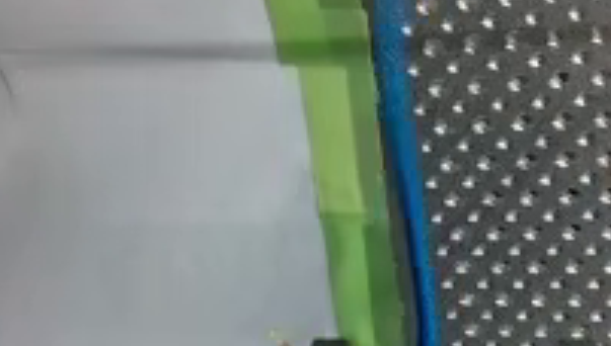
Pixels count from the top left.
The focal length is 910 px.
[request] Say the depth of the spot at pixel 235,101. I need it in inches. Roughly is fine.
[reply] 20
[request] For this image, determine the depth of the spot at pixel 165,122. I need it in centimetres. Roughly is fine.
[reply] 52
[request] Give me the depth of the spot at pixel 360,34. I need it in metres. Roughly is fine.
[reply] 0.45
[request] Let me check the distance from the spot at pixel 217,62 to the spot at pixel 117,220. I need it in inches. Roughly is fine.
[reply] 5
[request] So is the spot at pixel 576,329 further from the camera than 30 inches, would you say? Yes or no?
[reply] no
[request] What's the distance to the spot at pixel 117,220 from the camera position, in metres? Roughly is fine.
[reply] 0.57
